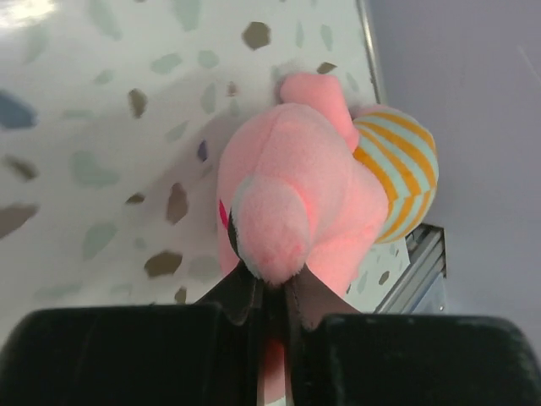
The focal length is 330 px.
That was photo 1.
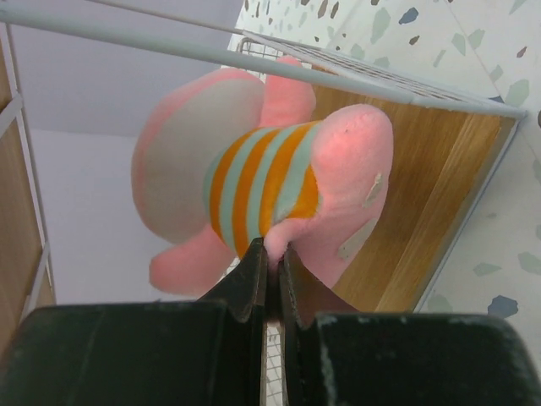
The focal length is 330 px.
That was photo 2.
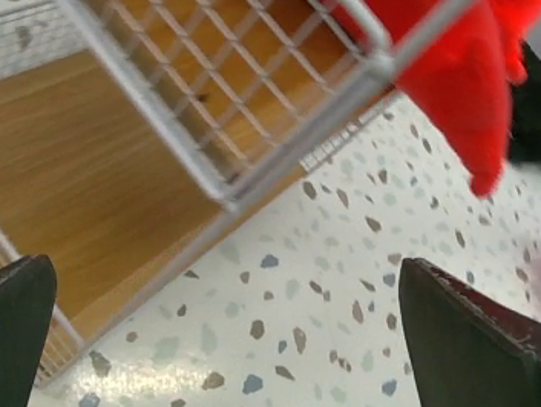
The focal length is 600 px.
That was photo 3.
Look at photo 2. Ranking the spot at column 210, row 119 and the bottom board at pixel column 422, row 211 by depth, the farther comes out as the bottom board at pixel column 422, row 211.
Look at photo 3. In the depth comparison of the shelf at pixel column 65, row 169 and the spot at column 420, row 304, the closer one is the spot at column 420, row 304.
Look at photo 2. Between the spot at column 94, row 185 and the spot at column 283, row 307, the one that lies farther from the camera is the spot at column 94, row 185.
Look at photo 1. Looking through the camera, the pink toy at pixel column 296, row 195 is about 11.3 centimetres away.
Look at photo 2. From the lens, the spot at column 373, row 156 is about 11.9 centimetres away.
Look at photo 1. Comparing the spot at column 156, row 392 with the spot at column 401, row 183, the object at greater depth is the spot at column 401, row 183.
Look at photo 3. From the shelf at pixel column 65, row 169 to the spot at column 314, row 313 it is 23.1 centimetres.
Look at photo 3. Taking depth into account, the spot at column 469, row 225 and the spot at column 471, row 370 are 61.3 centimetres apart.
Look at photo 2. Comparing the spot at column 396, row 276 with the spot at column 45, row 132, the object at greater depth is the spot at column 45, row 132.
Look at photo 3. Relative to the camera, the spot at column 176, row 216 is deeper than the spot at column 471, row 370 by 35.2 centimetres.
